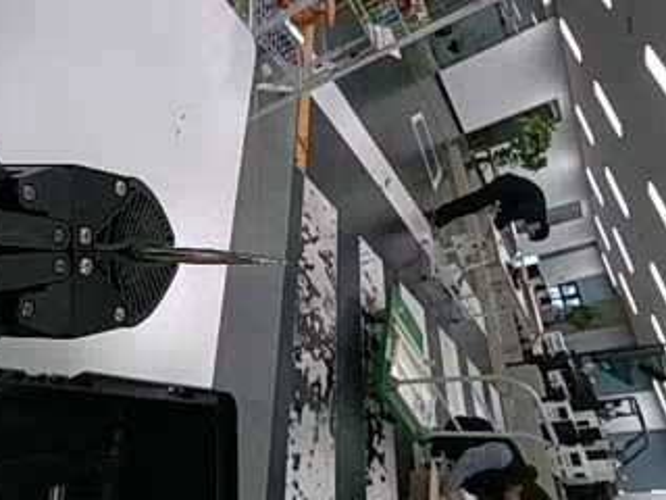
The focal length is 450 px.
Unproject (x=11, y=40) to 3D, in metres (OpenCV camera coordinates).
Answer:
(-0.350, -0.228, 0.474)

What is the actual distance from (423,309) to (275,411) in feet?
8.448

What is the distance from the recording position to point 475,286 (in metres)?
6.551

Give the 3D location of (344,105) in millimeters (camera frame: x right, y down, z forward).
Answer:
(93, -1236, 3856)

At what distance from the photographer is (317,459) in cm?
206.1

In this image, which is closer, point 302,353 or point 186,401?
point 186,401

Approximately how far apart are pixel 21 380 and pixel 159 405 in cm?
16.5

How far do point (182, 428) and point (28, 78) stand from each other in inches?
16.11

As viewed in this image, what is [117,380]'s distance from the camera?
12.41 inches

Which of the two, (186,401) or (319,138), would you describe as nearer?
(186,401)

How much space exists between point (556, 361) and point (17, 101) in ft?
28.569

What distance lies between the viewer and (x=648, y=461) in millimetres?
10749

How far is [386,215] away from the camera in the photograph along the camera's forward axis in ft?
13.147

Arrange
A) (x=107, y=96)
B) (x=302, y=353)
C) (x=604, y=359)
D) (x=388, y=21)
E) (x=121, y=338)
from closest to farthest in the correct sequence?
(x=121, y=338) → (x=107, y=96) → (x=388, y=21) → (x=302, y=353) → (x=604, y=359)

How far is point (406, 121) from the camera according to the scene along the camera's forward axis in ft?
19.505

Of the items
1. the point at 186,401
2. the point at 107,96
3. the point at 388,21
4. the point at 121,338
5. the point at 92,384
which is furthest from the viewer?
the point at 388,21

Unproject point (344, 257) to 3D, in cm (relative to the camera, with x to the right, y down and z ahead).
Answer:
(7.0, 4.7, 294.8)

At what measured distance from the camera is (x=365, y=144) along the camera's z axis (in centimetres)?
406.5

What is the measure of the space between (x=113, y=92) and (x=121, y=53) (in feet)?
0.251

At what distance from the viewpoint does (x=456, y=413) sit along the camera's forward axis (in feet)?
13.834

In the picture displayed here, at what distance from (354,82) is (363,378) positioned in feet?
9.537

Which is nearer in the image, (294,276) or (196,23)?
(196,23)

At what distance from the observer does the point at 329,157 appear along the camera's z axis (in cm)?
321.8
